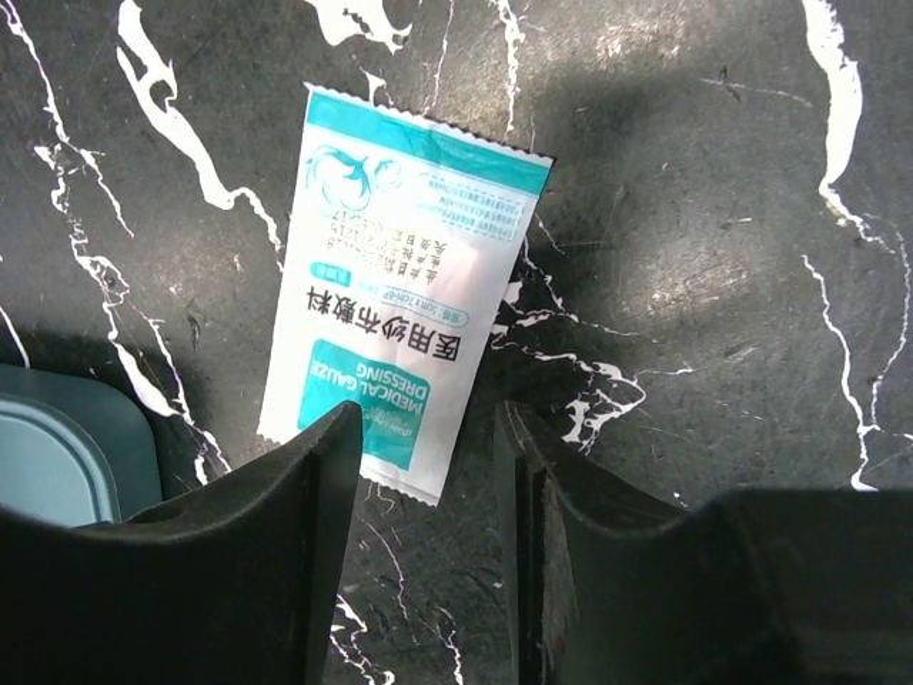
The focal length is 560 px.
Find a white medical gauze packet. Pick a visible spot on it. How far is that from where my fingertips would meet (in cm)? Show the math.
Where the fingertips would meet: pixel (426, 411), depth: about 14.9 cm
White medical gauze packet: pixel (414, 207), depth: about 13.8 cm
Forward = object depth - fingertip depth = 13.8 - 14.9 = -1.1 cm
Right of the fingertips: about -0.2 cm
Down from the fingertips: about -5.1 cm
Straight-line distance = sqrt(forward^2 + right^2 + down^2) = sqrt((-1.1)^2 + (-0.2)^2 + (-5.1)^2) = 5.2 cm
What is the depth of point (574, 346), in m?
0.144
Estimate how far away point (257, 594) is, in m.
0.071
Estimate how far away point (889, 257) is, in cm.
12.4
